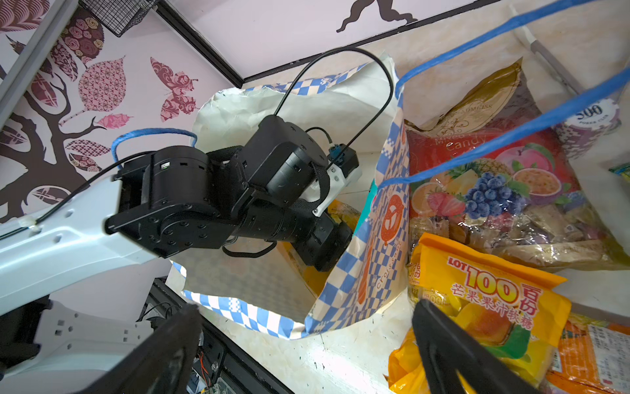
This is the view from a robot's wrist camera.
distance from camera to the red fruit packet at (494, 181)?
That's 0.265 m.
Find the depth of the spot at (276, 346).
About 0.408 m.
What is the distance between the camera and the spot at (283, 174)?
I'd say 0.199 m.
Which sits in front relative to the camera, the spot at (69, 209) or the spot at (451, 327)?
It's the spot at (451, 327).
